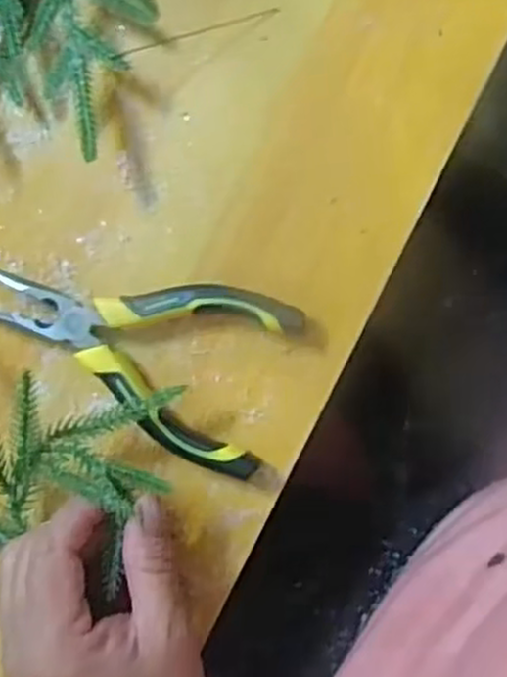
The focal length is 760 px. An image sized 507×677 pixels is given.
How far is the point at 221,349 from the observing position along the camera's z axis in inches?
13.92

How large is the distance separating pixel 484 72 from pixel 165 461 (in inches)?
9.04

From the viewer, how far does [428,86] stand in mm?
344

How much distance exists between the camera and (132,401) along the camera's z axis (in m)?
0.34

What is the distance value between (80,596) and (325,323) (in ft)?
0.50

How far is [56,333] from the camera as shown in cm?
35.5

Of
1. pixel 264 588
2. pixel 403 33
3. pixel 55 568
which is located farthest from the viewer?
pixel 264 588

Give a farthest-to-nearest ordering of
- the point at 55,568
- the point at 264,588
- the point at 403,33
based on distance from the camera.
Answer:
the point at 264,588 > the point at 403,33 > the point at 55,568

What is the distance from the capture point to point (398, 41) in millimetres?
346

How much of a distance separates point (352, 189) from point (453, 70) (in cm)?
7.0

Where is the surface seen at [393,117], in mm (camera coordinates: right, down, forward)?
(64, -101, 346)

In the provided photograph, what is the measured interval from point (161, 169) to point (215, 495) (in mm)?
155

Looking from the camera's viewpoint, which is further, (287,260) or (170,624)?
(287,260)

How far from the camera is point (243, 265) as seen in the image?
35.1 cm

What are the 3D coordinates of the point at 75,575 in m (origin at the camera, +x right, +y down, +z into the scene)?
(-0.070, 0.093, 0.302)

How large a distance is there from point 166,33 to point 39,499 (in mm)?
230

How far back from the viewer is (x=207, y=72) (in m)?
0.36

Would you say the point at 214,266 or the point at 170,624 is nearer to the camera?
the point at 170,624

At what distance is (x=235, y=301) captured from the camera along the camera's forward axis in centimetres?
34.0

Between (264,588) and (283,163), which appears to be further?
(264,588)

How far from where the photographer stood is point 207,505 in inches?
14.11

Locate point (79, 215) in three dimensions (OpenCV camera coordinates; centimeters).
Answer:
(-8.4, -6.0, 36.8)

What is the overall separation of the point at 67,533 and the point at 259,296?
5.14 inches
